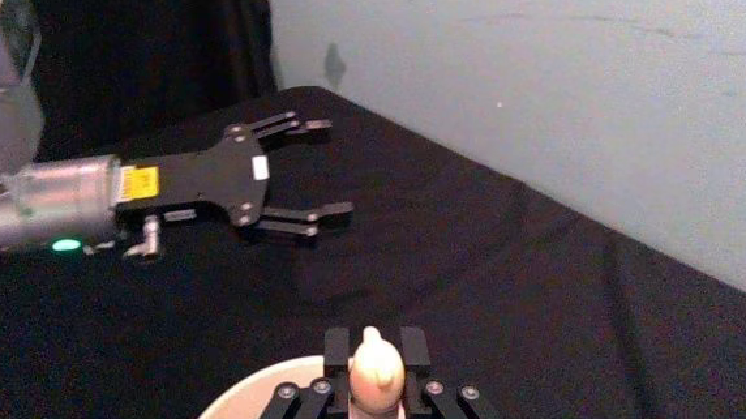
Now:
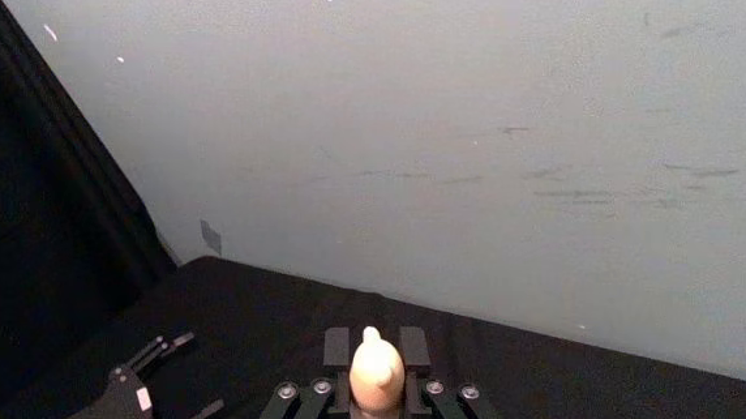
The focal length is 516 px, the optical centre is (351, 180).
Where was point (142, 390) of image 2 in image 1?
[260, 159]
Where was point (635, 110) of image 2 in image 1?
out of view
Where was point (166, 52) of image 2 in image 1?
out of view
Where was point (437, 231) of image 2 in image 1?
[661, 124]
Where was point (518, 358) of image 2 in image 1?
[705, 309]
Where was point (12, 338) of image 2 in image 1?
[104, 95]
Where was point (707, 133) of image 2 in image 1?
out of view
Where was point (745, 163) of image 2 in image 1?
out of view
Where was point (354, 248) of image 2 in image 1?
[516, 119]
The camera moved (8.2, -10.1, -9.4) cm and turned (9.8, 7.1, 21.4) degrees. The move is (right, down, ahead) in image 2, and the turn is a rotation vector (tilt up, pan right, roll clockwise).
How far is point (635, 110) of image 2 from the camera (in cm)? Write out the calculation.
Match in image 1: out of view, so can't triangulate
Depth by eye ≈ 33.2 cm
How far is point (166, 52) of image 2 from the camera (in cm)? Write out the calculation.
Match in image 1: out of view, so can't triangulate
Depth by eye ≈ 64.9 cm
